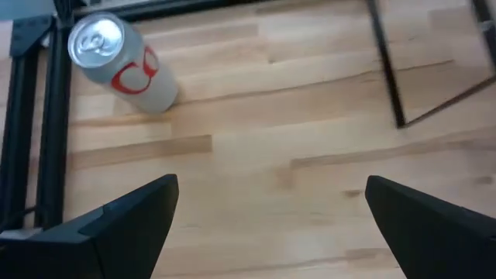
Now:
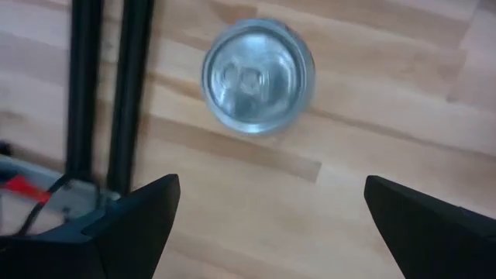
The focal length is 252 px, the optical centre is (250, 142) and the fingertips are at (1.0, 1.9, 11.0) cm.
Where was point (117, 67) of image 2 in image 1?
[43, 126]
